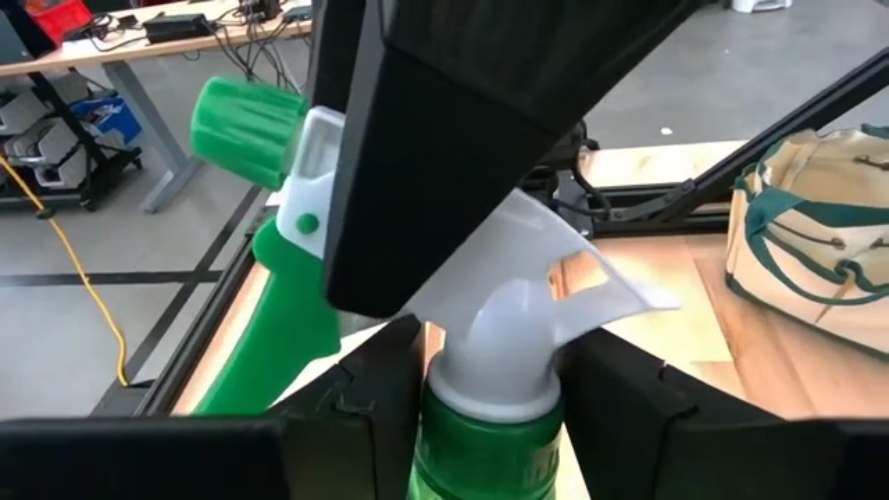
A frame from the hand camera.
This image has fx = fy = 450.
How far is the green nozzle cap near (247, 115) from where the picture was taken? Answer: 7.1 centimetres
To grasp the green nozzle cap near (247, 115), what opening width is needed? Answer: 1.6 centimetres
